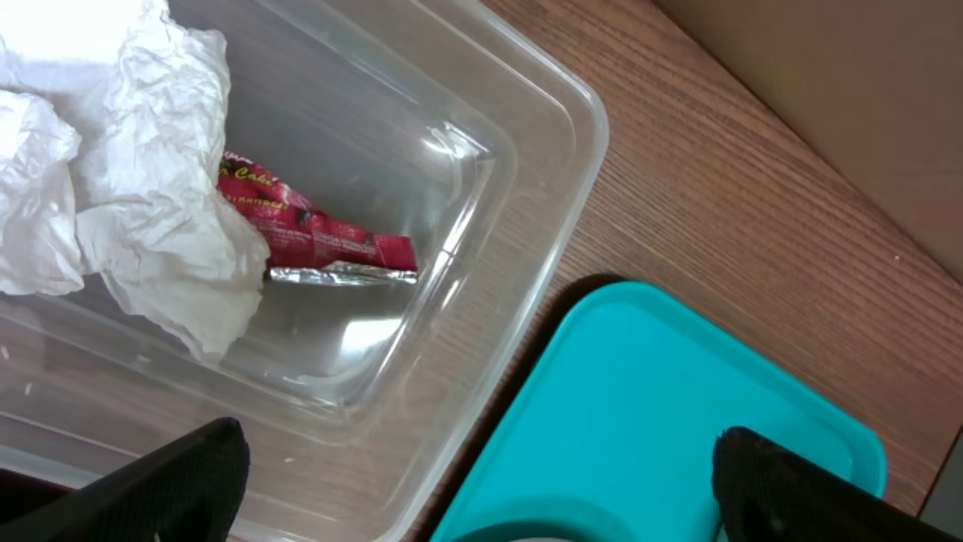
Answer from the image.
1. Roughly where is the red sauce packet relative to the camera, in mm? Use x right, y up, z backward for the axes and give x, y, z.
(-70, 10, -217)
